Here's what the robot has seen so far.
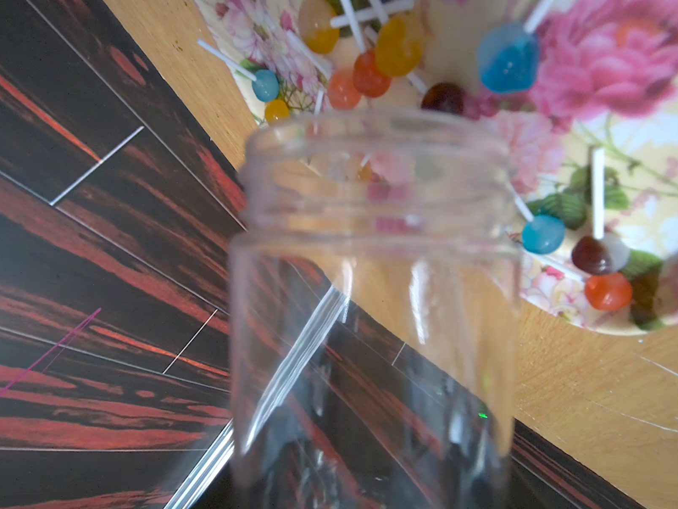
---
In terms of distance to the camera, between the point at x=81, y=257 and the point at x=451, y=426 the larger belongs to the point at x=81, y=257.
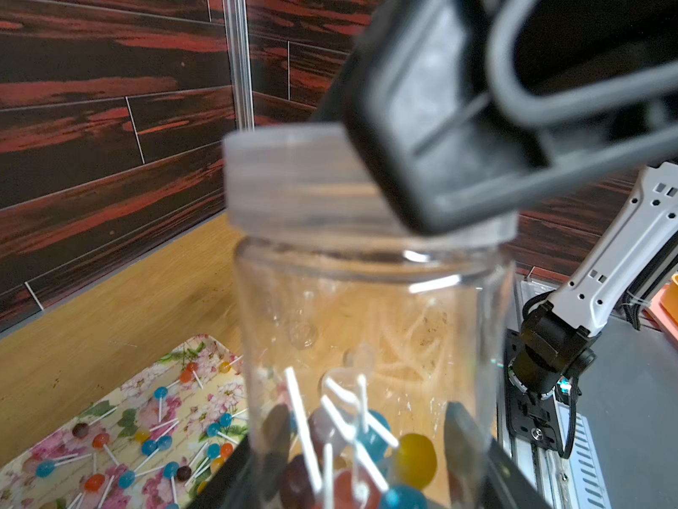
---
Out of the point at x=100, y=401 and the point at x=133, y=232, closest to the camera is the point at x=100, y=401.
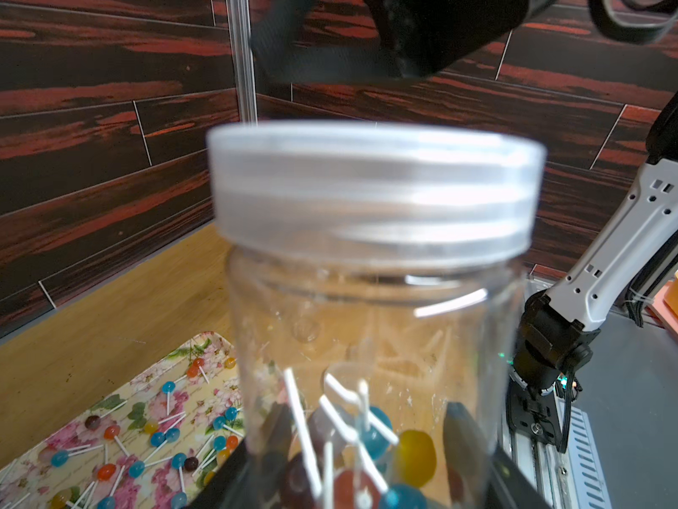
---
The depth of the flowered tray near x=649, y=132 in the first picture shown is 6.2 centimeters.
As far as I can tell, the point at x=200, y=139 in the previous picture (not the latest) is 67.1 centimeters from the camera.
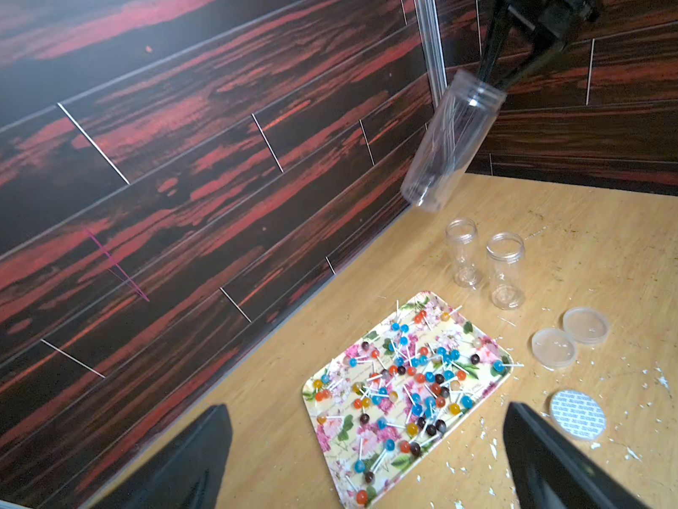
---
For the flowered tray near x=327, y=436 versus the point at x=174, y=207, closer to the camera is the flowered tray near x=327, y=436.
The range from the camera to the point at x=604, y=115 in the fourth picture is 52.7 centimeters.
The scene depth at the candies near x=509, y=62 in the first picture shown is 6.8 centimeters.
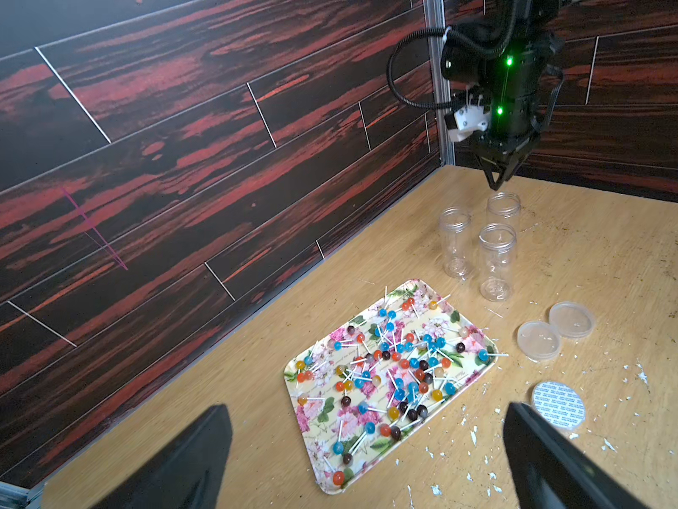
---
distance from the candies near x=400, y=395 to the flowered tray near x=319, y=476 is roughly 14.3 centimeters
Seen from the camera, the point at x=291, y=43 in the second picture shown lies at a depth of 64.1 centimeters.
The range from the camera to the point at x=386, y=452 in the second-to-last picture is 38.3 centimeters.
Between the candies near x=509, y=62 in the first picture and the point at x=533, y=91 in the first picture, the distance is 1.2 centimeters.
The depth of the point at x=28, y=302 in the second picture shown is 47.4 centimeters.
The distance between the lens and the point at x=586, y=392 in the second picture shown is 43.5 centimeters.
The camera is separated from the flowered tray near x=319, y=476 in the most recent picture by 36.7 centimeters.
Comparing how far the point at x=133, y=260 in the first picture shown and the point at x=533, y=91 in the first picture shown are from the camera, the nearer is the point at x=533, y=91 in the first picture shown.
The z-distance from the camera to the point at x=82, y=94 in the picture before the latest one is 41.4 centimeters.
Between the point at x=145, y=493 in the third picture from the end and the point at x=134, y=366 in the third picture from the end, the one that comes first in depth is the point at x=145, y=493 in the third picture from the end.
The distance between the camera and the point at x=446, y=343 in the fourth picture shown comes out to 46.0 centimeters.
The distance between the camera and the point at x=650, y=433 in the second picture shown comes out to 38.6 centimeters.
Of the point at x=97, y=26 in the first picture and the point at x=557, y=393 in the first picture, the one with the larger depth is the point at x=97, y=26 in the first picture.
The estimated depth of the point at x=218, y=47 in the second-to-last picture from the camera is 48.3 centimeters.
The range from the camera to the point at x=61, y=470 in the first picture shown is 37.8 centimeters.
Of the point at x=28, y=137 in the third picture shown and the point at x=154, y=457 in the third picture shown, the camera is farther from the point at x=28, y=137 in the third picture shown.
